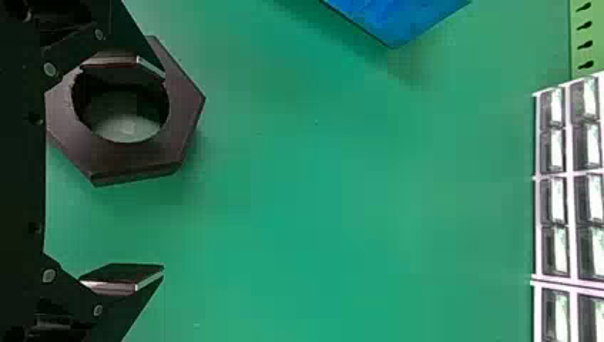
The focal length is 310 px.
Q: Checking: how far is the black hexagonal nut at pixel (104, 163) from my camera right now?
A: 17.1 cm
